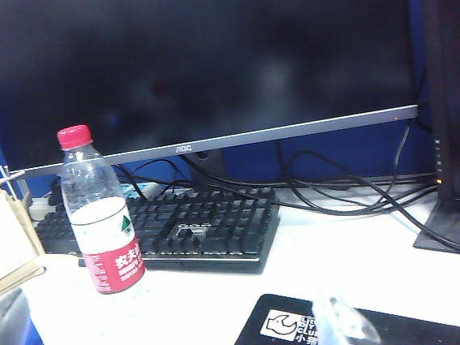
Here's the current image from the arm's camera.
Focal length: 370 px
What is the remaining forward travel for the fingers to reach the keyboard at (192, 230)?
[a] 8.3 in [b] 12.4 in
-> [b] 12.4 in
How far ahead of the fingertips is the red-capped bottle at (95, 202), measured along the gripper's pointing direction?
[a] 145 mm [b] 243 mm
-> [b] 243 mm
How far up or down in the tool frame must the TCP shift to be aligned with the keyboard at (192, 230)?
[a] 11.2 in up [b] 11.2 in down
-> [b] 11.2 in down
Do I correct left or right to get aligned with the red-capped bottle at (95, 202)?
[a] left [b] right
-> [a] left
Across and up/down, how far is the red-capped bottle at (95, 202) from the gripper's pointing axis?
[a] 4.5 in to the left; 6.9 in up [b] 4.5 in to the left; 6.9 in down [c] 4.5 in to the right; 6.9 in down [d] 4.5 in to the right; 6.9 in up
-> [b] 4.5 in to the left; 6.9 in down
